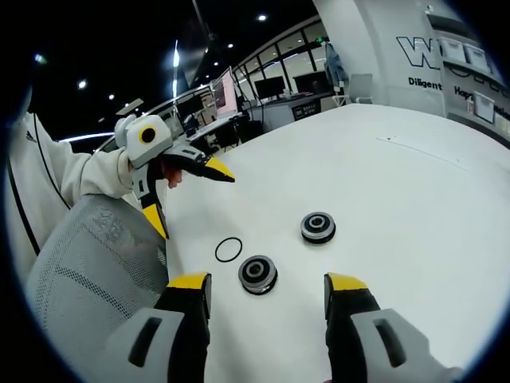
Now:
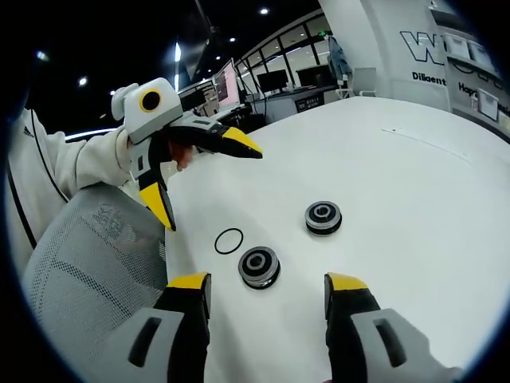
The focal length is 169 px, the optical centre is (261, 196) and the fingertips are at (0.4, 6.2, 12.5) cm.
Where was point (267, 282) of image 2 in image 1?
[266, 288]
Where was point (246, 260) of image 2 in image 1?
[246, 268]
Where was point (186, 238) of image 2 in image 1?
[187, 246]
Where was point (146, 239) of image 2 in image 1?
[145, 244]
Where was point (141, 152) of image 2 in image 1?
[141, 176]
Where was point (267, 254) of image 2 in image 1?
[265, 262]
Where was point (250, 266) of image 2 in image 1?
[249, 274]
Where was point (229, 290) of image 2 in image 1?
[230, 296]
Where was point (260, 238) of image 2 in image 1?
[258, 248]
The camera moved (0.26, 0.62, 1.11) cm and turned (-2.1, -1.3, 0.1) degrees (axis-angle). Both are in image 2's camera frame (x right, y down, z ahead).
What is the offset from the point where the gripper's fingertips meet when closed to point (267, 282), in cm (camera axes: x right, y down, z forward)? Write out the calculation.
Match in image 1: (266, 288)
Lens distortion: too large to triangulate
Depth ≈ 14.6 cm
Right of the camera ≈ 0.6 cm
Down from the camera ≈ 8.1 cm
Offset = (right, down, depth) − fingertips = (0.6, 8.1, 14.6) − (0.4, 6.2, 12.5) = (0.2, 1.9, 2.1) cm
Between the fingers? no
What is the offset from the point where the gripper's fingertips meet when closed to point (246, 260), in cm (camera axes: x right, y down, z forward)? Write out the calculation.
Match in image 1: (246, 268)
Lens distortion: small
Without the rotation = (246, 268) rotated by (2.1, 1.3, -0.1) degrees = (250, 261)
Disparity in x = 250 − 246 = 4 px, too small to triangulate
Depth ≈ 16.3 cm
Right of the camera ≈ -1.5 cm
Down from the camera ≈ 6.5 cm
Offset = (right, down, depth) − fingertips = (-1.5, 6.5, 16.3) − (0.4, 6.2, 12.5) = (-1.9, 0.3, 3.8) cm
Between the fingers? no
